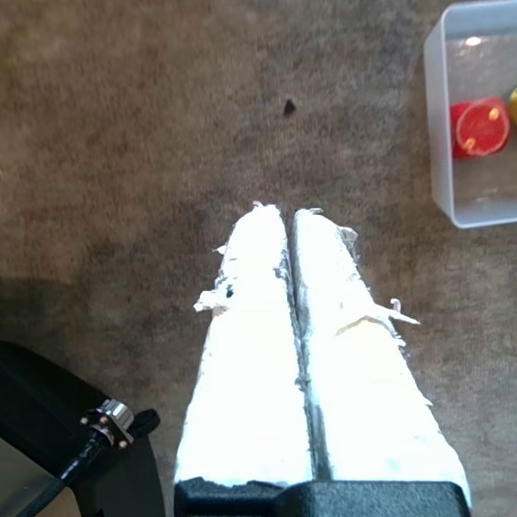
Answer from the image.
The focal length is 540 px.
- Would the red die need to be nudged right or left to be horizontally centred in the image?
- Left.
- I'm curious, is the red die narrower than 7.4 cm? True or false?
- True.
